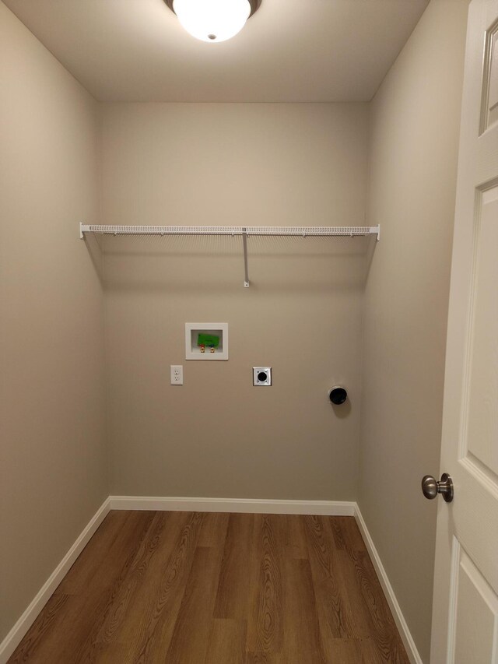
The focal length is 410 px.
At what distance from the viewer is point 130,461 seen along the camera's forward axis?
2.69 metres

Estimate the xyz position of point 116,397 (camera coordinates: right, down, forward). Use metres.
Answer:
(-0.86, 0.43, 2.64)

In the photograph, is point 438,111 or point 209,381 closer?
point 438,111

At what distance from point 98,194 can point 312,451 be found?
2100 millimetres

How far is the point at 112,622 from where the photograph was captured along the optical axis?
1799 millimetres

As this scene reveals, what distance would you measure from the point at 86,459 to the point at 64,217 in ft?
4.44

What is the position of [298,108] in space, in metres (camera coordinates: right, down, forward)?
(0.29, -1.32, 2.40)

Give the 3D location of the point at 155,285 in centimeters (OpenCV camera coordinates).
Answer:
(-59, -29, 254)

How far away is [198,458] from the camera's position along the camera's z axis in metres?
2.67

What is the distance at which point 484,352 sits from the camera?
0.86m

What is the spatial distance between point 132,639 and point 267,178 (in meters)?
2.42

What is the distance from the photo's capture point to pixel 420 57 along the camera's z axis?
63.3 inches

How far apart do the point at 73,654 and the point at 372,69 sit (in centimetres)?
295

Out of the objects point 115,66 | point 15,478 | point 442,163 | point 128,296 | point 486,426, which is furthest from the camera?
point 128,296

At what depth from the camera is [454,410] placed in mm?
996

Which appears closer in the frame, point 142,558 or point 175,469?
point 142,558

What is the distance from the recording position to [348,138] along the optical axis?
241 centimetres

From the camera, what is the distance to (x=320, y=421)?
2613 millimetres

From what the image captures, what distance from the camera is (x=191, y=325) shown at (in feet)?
8.38

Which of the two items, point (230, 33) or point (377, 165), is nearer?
point (230, 33)

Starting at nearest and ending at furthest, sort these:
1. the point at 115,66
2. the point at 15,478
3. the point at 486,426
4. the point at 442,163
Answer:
the point at 486,426, the point at 442,163, the point at 15,478, the point at 115,66

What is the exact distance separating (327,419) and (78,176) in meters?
2.05

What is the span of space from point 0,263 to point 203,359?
51.0 inches
